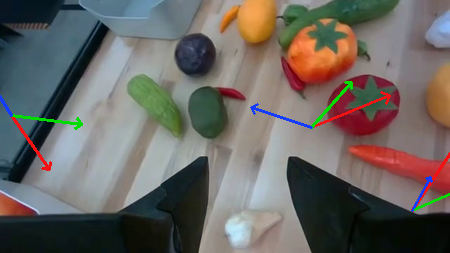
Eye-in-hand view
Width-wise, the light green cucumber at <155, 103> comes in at 4.2 cm.
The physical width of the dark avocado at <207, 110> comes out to 4.9 cm.
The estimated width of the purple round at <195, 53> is 6.1 cm.
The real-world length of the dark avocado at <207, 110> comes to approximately 7.1 cm.
